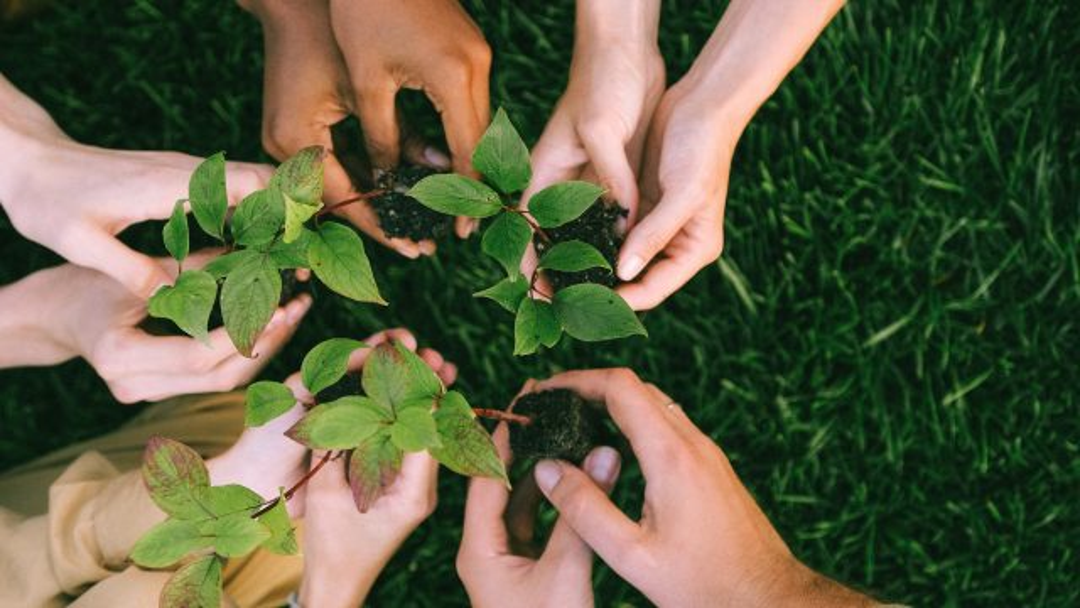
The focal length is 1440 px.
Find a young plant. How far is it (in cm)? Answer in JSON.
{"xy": [522, 230], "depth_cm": 82.4}
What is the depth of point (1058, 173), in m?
1.19
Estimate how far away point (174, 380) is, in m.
1.04
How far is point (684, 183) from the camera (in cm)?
97.1
